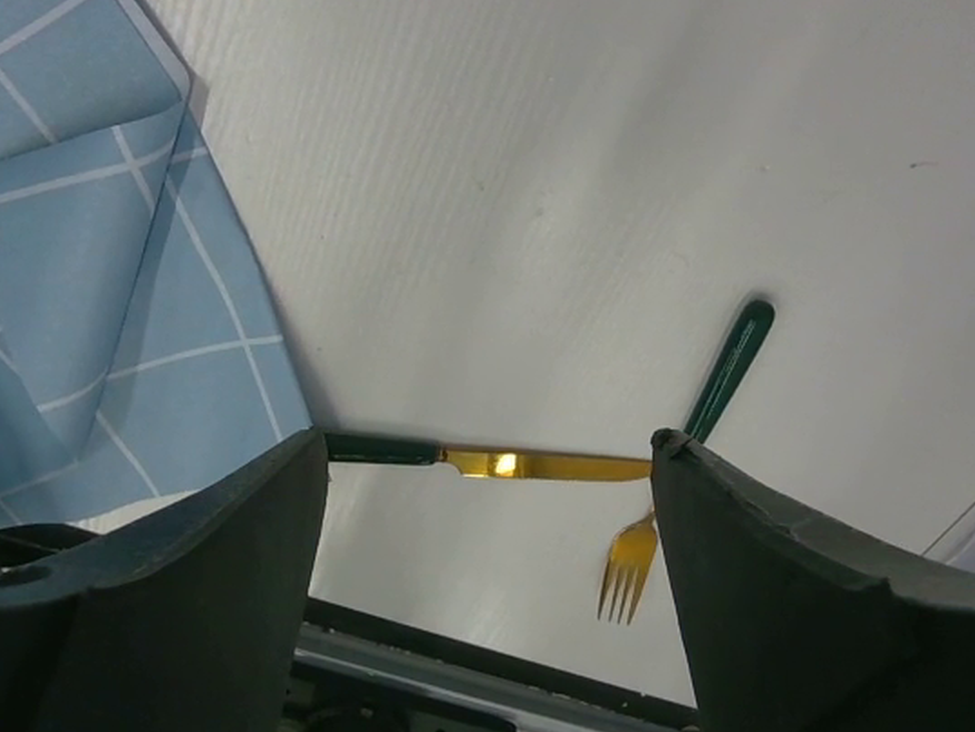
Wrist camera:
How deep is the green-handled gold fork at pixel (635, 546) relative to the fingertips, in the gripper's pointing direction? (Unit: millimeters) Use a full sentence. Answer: The forward offset of the green-handled gold fork at pixel (635, 546) from the gripper's fingertips along the tool axis is 77mm.
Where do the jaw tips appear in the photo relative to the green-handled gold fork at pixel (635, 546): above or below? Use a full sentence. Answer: In the photo, the jaw tips are above the green-handled gold fork at pixel (635, 546).
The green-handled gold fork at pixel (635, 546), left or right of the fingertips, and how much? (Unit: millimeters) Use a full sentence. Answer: Seen from the wrist camera, the green-handled gold fork at pixel (635, 546) is offset from the fingertips by 75mm to the right.
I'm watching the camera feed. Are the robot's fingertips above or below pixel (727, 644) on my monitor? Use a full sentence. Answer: In the image, the robot's fingertips are above pixel (727, 644).
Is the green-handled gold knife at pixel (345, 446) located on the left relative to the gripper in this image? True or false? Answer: true
